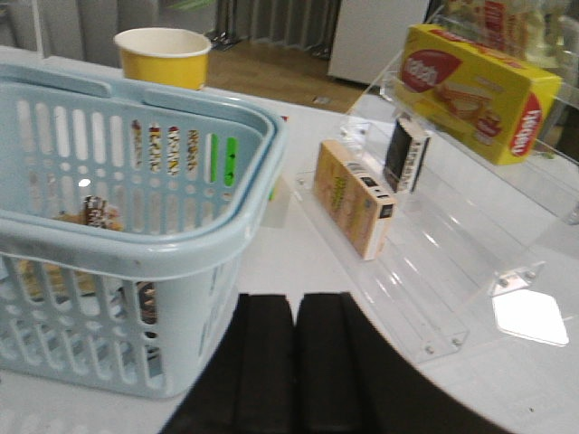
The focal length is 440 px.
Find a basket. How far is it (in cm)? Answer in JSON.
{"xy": [208, 172], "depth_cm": 43.7}
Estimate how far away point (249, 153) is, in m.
0.410
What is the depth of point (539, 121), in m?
0.427
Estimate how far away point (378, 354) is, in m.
0.085
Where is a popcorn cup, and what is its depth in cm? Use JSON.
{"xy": [159, 54], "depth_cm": 52.2}
